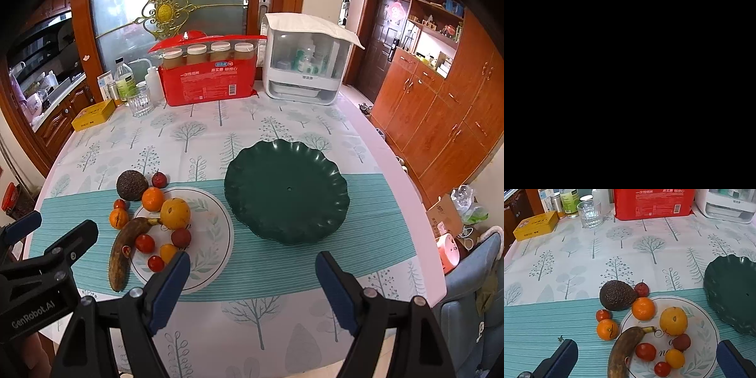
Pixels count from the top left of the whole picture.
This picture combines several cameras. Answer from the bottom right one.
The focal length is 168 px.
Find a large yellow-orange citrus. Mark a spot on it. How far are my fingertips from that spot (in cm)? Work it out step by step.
Where the fingertips would meet: at (644, 337), depth ≈ 13.1 cm
Large yellow-orange citrus: at (673, 321), depth ≈ 28.3 cm
Ahead = object depth − fingertip depth = 28.3 − 13.1 = 15.2 cm
Right of the fingertips ≈ 4.9 cm
Down from the fingertips ≈ 1.2 cm
Straight-line distance = √(ahead² + right² + down²) = √(15.2² + 4.9² + 1.2²) = 16.0 cm
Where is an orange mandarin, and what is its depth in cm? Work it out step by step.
Position in the image: (643, 308)
Edge pixels: (635, 300), (652, 318)
Size in pixels = √((652 − 635)² + (318 − 300)²) = 25 px
Actual size ≈ 4.7 cm
Depth = focal length × actual size / size in pixels = 168 × 4.7 / 25 = 31.6 cm
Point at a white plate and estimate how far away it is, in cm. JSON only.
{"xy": [703, 371], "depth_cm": 27.4}
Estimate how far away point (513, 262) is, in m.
0.443
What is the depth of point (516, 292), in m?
0.371
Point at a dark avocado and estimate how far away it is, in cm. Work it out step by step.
Position in the image: (616, 296)
Edge pixels: (603, 285), (630, 306)
Size in pixels = √((630 − 603)² + (306 − 285)²) = 34 px
Actual size ≈ 6.6 cm
Depth = focal length × actual size / size in pixels = 168 × 6.6 / 34 = 32.6 cm
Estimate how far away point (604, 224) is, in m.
0.542
